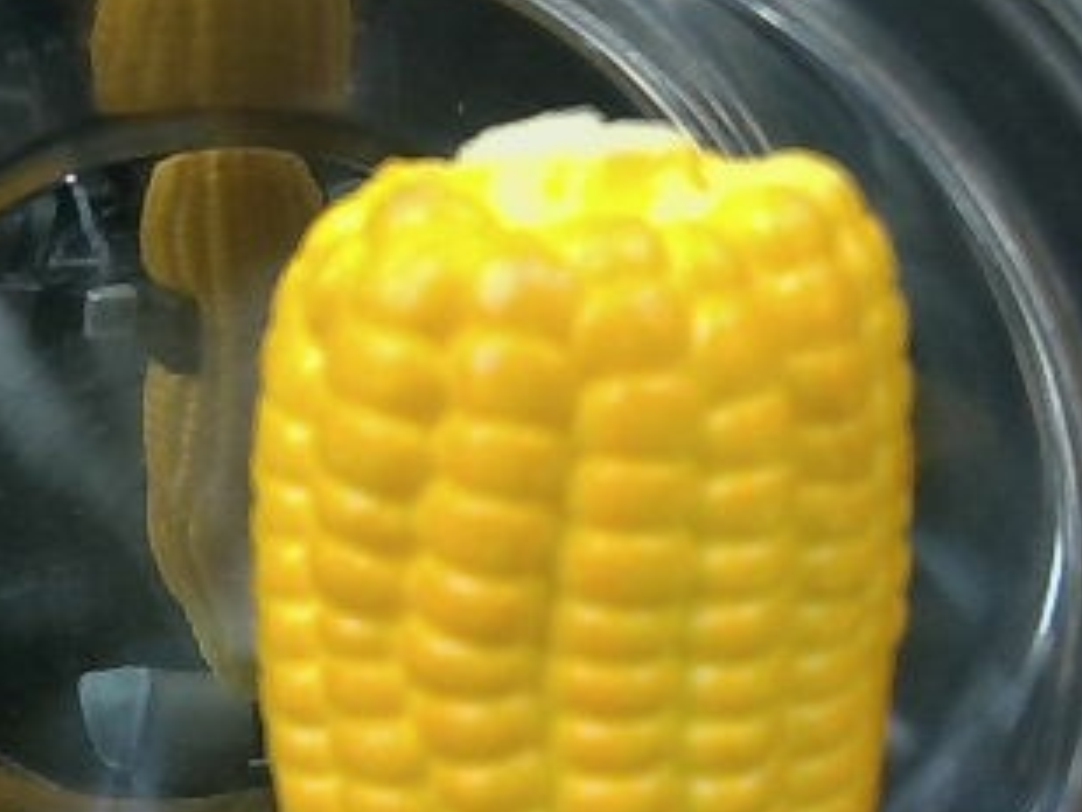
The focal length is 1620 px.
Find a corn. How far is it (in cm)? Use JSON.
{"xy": [583, 453], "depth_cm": 9.9}
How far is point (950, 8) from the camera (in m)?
0.168
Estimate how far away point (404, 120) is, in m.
0.240
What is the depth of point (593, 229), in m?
0.102
